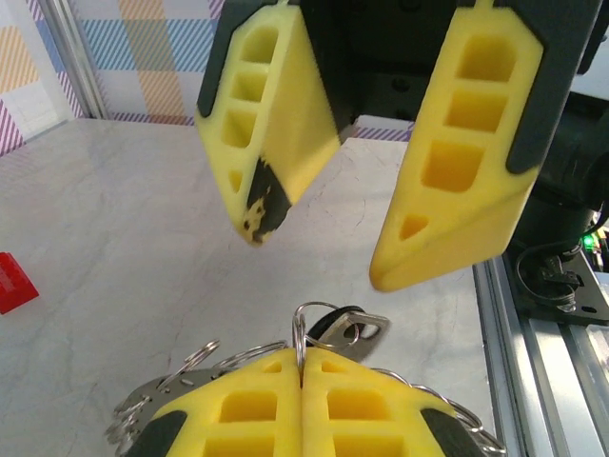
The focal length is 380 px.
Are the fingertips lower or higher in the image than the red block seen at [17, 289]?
lower
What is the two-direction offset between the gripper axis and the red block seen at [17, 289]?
left by 10.1 inches, down by 4.9 inches
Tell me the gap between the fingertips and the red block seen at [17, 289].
14.0 inches
